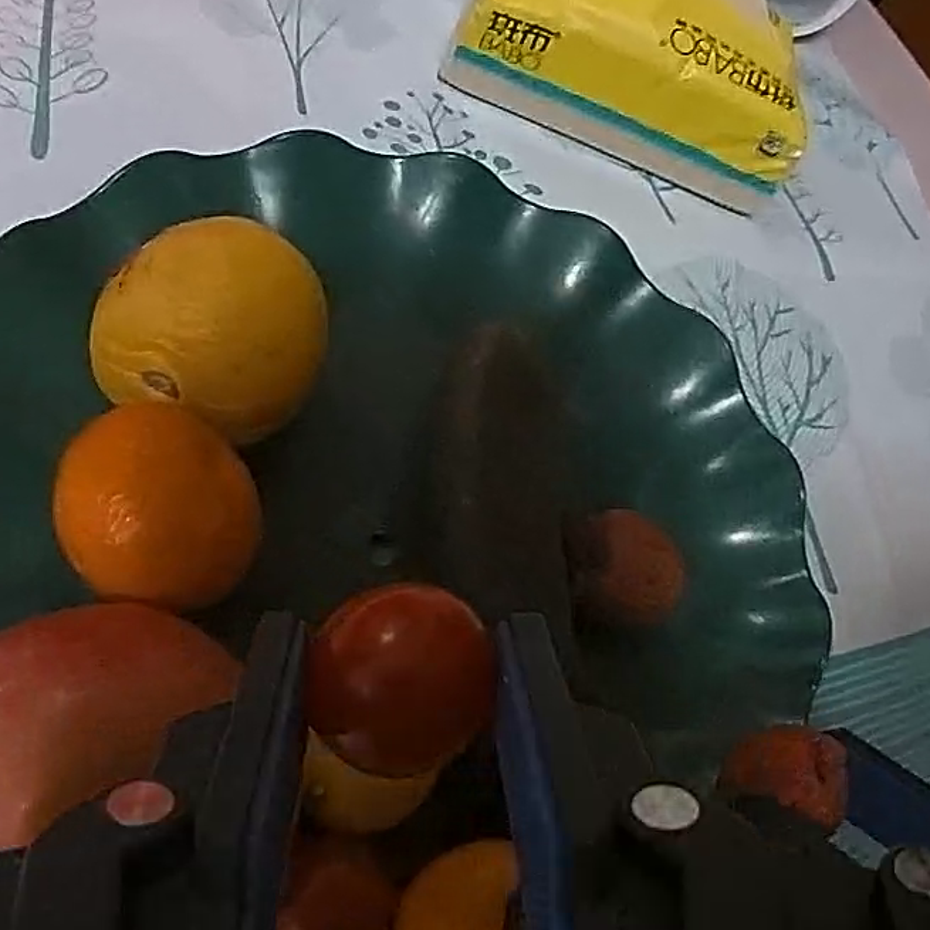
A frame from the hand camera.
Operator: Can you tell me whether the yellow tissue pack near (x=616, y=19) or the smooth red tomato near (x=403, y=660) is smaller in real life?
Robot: the smooth red tomato
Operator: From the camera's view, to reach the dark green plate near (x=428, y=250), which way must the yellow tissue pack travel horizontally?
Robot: left
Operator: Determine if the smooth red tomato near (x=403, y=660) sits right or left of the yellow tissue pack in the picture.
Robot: left
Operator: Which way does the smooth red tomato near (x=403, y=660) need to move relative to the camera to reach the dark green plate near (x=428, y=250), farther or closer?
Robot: farther
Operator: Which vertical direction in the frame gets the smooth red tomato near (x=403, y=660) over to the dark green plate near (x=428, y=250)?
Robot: up
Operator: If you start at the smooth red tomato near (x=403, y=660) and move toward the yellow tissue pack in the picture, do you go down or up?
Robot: up
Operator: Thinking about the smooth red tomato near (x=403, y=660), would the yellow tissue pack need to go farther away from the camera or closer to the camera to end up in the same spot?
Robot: closer
